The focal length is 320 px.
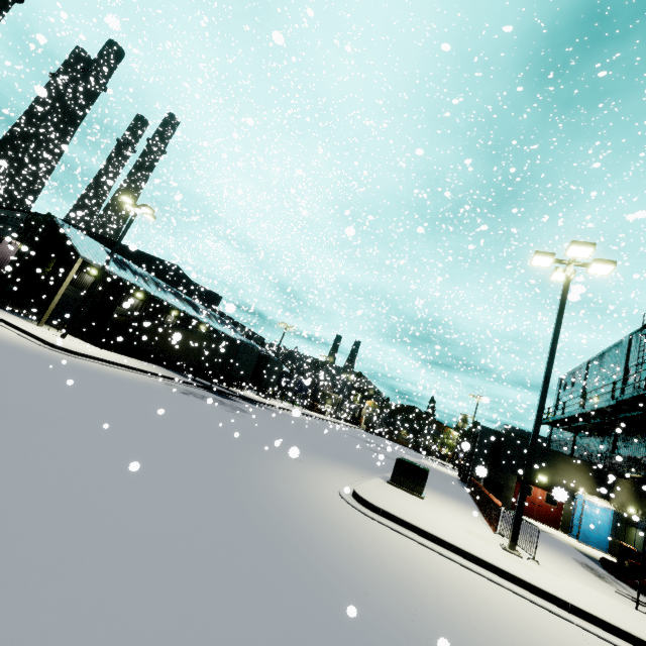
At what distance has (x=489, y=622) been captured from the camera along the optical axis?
5.24 metres

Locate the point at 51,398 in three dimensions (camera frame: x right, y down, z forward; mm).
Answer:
(-6791, 1884, 8094)

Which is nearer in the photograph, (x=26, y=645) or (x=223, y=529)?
(x=26, y=645)

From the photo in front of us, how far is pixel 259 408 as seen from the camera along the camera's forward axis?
92.4ft

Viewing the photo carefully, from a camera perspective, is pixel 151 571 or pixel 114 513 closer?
pixel 151 571

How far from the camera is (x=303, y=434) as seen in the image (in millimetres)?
21266

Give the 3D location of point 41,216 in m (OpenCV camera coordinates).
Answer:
(-22.82, -8.64, 26.22)

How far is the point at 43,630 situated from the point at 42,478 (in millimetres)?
2619

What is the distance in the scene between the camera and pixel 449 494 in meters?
17.6

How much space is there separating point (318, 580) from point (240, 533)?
135 cm

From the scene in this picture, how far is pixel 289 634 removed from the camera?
3291mm

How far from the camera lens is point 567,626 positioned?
251 inches

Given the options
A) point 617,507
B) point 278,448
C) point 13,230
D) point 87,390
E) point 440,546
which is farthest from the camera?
point 13,230

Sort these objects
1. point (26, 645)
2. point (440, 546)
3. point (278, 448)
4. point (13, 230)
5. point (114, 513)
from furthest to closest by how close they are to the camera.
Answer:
point (13, 230), point (278, 448), point (440, 546), point (114, 513), point (26, 645)

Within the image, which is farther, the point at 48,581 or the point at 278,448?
the point at 278,448

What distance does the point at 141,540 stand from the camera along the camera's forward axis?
3883 mm

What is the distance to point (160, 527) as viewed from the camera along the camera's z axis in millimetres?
4301

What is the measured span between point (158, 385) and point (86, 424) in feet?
38.1

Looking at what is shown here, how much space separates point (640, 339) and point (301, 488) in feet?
86.9

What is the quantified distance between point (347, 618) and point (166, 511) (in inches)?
112

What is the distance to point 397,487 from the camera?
13000mm

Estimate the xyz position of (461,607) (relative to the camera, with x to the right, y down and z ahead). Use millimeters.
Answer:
(2331, 4773, 5426)

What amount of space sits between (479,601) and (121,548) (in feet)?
20.3
